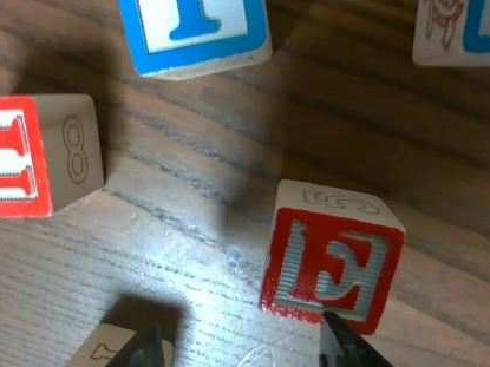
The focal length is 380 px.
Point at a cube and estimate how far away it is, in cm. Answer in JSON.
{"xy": [337, 230], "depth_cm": 8.9}
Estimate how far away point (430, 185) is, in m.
0.111
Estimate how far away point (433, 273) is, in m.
0.118
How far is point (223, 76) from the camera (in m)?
0.111
